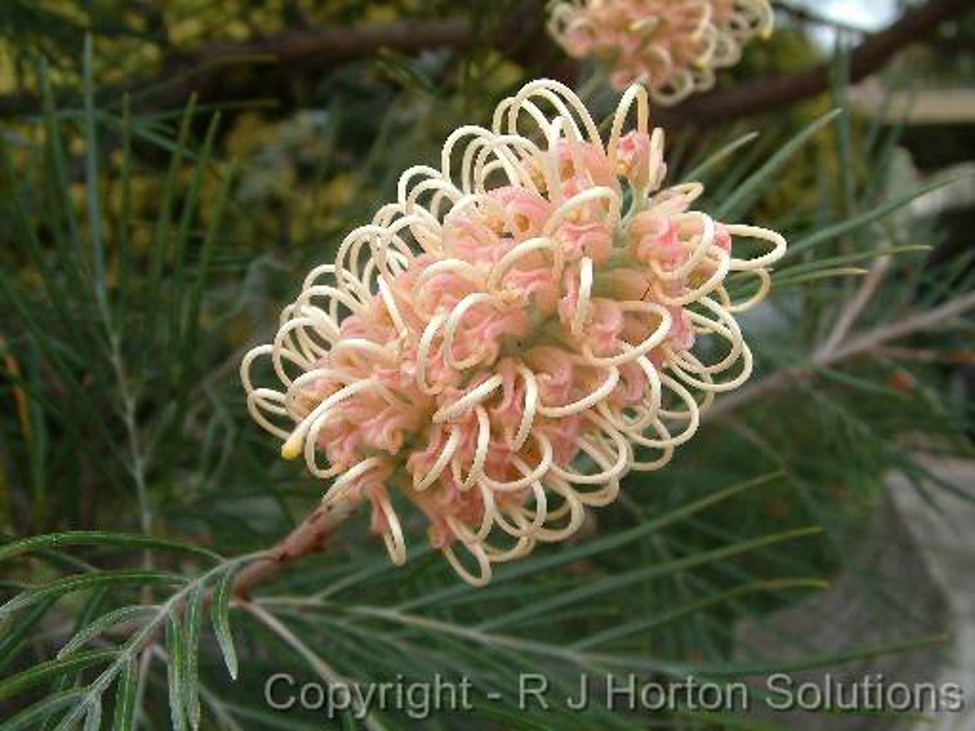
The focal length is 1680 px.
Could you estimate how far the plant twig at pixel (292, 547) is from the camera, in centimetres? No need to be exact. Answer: About 34 centimetres.
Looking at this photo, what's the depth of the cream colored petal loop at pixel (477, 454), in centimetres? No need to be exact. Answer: About 30 centimetres.
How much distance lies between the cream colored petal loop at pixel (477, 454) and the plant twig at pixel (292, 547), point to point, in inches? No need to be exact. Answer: About 2 inches.
